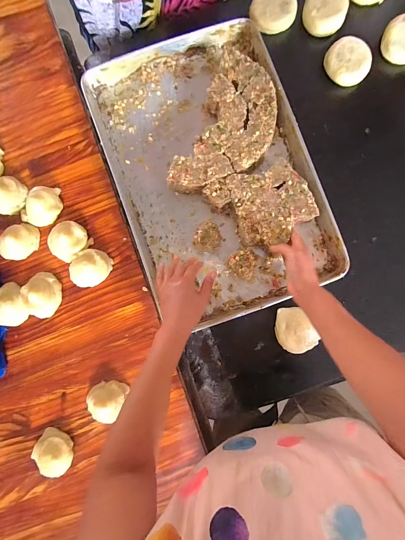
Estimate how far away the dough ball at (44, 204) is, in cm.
52.3
